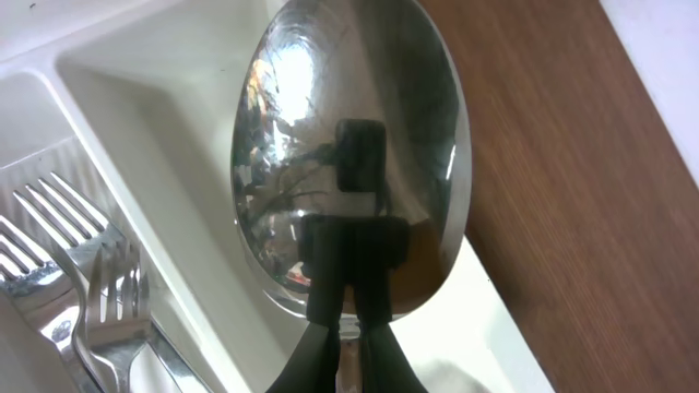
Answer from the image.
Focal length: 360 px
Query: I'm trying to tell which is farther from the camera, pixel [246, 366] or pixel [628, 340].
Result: pixel [628, 340]
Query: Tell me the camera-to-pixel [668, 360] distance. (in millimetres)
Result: approximately 244 mm
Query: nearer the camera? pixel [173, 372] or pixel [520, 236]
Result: pixel [173, 372]
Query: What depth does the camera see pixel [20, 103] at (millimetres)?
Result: approximately 150 mm
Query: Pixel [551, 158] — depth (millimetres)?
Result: approximately 241 mm
